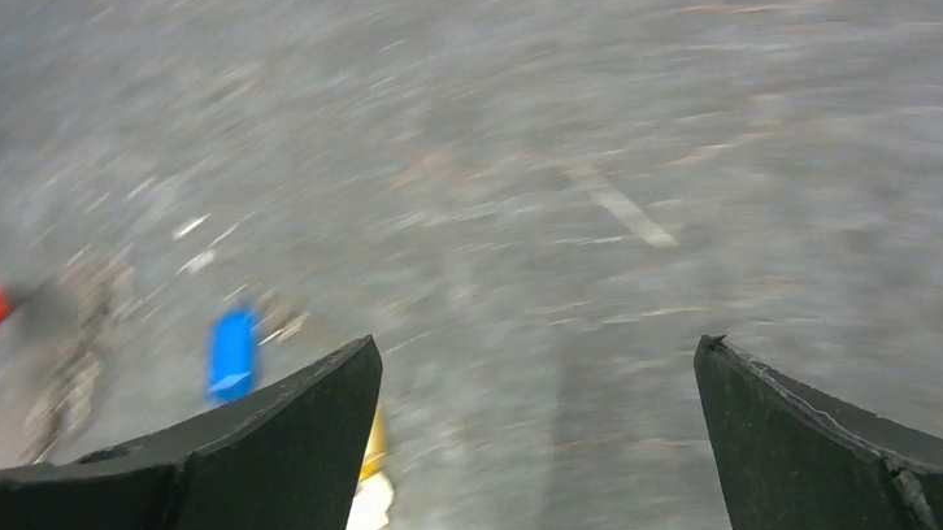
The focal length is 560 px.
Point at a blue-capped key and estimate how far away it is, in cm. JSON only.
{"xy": [234, 346], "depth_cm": 26.8}
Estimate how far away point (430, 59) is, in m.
0.33
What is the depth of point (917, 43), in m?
0.29
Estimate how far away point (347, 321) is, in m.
0.27
